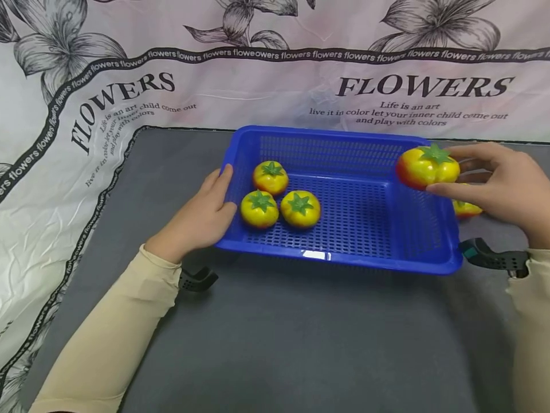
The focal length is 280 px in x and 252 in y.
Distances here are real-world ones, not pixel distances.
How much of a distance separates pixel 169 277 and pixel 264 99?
42.7cm

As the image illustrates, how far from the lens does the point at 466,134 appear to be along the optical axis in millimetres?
628

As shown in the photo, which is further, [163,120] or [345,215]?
[163,120]

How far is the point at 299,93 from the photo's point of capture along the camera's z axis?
1.839 feet

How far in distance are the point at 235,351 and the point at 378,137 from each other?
48.5 centimetres

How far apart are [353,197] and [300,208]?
0.462 ft

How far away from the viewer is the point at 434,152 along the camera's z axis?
39.4cm

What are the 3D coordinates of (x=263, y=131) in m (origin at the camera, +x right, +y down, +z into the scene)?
(-0.023, -0.157, 0.528)

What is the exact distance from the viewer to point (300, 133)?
560 mm

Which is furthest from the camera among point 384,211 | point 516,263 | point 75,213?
point 384,211

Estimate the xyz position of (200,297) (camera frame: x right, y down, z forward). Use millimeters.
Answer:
(-123, 165, 446)

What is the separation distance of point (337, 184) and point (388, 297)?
0.24 metres

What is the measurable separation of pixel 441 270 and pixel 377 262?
0.268 feet

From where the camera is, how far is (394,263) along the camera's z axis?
0.39 meters

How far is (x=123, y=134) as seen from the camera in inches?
23.27

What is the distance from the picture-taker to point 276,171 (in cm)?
51.4

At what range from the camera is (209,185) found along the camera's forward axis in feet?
1.36

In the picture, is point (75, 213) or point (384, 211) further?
point (384, 211)

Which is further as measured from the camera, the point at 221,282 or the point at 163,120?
the point at 163,120

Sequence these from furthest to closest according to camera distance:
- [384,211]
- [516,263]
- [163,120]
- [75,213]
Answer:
[163,120], [384,211], [75,213], [516,263]

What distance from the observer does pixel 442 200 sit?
1.425 ft

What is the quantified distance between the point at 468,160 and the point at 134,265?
0.48 metres

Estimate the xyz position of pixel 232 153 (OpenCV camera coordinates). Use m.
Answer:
(-0.073, -0.101, 0.473)
